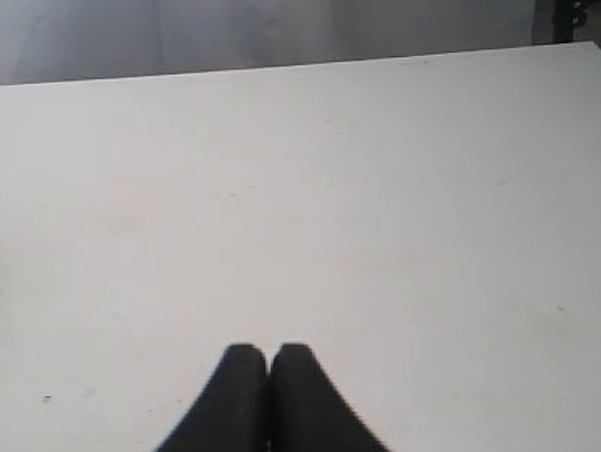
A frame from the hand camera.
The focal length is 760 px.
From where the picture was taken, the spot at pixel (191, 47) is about 78 cm away.
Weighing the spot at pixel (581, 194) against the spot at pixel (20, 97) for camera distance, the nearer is the spot at pixel (581, 194).
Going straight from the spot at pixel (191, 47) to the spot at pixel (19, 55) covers 18 cm.
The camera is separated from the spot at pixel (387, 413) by 35 cm.
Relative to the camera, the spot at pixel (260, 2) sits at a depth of 77 cm.
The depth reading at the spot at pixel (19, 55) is 79 cm.
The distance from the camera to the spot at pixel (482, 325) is 39 cm.
